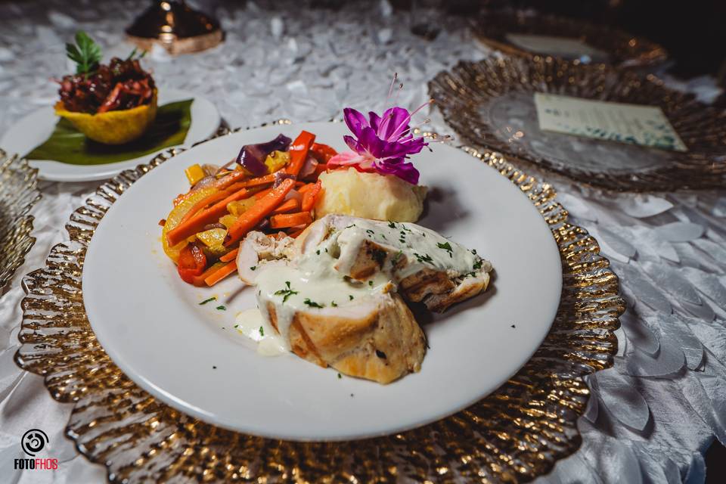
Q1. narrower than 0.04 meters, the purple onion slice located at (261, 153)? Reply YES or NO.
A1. YES

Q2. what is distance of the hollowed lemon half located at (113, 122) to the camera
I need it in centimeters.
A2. 45.3

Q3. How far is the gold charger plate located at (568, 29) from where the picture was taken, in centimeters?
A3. 79.5

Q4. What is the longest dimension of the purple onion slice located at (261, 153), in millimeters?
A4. 41

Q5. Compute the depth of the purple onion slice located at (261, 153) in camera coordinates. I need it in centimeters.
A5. 38.9

